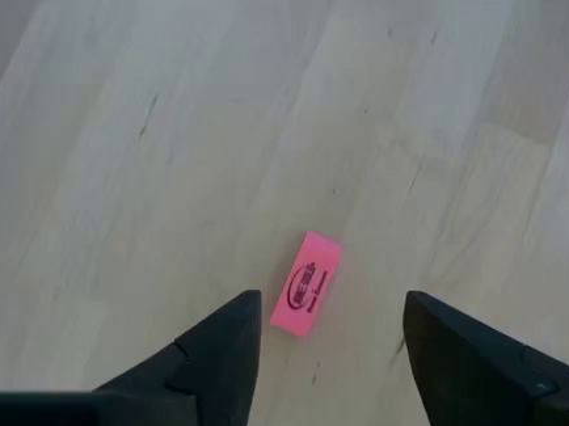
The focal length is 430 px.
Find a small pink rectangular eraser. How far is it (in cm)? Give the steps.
Position in the image: (319, 256)
Endpoints: (287, 331), (326, 239)
Size in pixels = sqrt((326 - 287)^2 + (331 - 239)^2) = 100 px
True size ≈ 5.0 cm
Depth = focal length * true size / size in pixels = 430 * 5.0 / 100 = 21.5 cm
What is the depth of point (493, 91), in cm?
23.0
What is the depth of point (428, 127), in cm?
22.5
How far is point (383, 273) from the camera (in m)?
0.217
